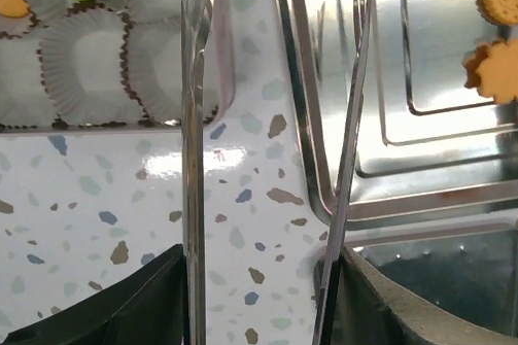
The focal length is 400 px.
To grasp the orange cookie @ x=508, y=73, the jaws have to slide right.
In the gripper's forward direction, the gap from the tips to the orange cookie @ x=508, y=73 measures 16 centimeters.
